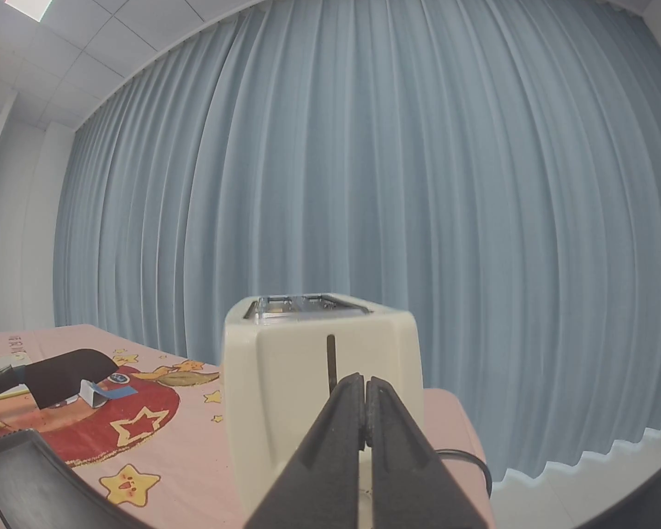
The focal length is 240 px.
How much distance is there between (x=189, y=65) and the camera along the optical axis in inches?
49.66

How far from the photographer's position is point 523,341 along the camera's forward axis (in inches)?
26.66

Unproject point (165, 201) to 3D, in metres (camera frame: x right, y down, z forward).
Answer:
(-0.917, -0.331, 1.184)

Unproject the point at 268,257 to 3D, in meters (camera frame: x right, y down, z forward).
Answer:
(-0.235, -0.026, 0.910)

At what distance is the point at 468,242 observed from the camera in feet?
2.396

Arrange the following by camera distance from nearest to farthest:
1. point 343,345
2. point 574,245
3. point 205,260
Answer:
point 343,345, point 574,245, point 205,260

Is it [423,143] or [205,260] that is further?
[205,260]

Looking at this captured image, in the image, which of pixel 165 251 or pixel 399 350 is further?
pixel 165 251

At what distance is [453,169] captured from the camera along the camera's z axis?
2.380 feet

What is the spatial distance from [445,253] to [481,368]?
0.452m

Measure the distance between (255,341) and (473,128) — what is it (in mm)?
1002

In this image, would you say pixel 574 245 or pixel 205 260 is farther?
pixel 205 260

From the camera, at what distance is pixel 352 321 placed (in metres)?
0.131

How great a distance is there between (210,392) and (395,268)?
59.0 centimetres

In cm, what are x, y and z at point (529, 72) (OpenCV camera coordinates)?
(84.3, -85.9, 63.5)

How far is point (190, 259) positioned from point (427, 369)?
108.5cm

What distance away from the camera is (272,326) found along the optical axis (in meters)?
0.121

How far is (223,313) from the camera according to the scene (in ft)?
3.257

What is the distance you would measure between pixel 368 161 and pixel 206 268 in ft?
2.720

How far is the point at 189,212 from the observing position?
3.412ft

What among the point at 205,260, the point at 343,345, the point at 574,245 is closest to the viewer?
the point at 343,345

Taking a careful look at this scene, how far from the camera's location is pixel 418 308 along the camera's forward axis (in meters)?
0.721

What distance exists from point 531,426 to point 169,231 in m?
1.899
